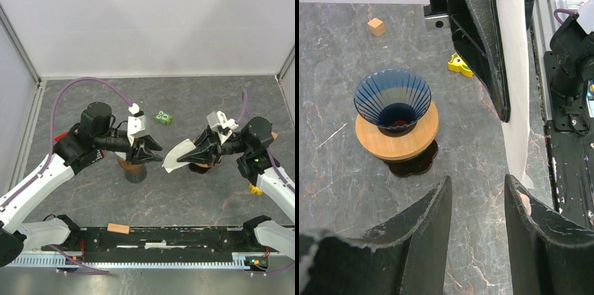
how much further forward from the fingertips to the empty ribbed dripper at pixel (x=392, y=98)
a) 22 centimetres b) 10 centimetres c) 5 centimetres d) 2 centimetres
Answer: a) 22 centimetres
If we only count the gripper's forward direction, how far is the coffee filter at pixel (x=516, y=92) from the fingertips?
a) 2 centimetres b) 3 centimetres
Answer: b) 3 centimetres
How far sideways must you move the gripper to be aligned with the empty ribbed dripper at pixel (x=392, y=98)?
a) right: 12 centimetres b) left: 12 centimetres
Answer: b) left: 12 centimetres
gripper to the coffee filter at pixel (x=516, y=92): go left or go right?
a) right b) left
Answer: a) right
